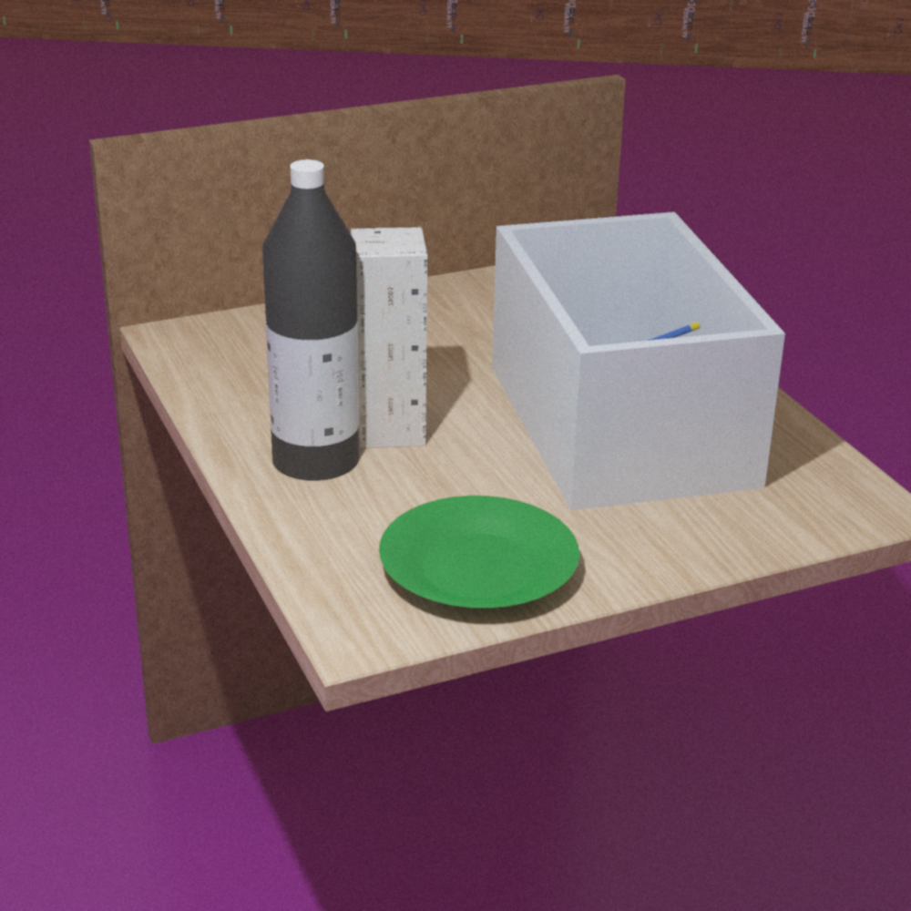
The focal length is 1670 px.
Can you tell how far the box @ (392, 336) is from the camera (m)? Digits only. 1.64
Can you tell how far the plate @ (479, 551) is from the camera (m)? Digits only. 1.54
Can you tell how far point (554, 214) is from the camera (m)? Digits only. 2.09
